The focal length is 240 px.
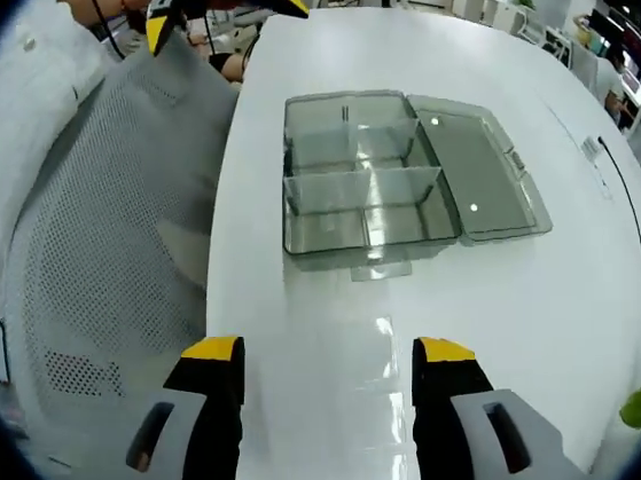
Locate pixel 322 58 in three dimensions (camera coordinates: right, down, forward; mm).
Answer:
(1, -302, 323)

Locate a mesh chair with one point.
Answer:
[109,237]

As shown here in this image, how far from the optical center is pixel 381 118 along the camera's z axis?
22.8 centimetres

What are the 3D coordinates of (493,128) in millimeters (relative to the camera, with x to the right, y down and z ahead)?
(195, -124, 200)

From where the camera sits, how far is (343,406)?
5.76 inches

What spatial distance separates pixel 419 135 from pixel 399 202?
6.4 cm

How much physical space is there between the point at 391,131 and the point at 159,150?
229 millimetres

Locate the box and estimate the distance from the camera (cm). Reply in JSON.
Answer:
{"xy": [358, 220], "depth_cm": 20.0}

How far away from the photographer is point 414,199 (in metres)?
0.198

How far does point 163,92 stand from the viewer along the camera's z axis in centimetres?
19.9

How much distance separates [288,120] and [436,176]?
13.5 centimetres

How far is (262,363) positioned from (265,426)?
0.055 m

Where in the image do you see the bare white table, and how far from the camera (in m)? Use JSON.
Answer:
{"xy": [305, 307], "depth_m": 0.178}

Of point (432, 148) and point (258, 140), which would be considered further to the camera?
point (258, 140)

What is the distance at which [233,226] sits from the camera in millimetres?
211

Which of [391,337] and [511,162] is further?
[511,162]

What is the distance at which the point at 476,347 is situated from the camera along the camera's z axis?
150mm

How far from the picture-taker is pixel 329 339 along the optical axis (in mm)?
167

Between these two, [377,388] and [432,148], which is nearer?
[377,388]

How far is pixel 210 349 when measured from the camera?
8.4 cm
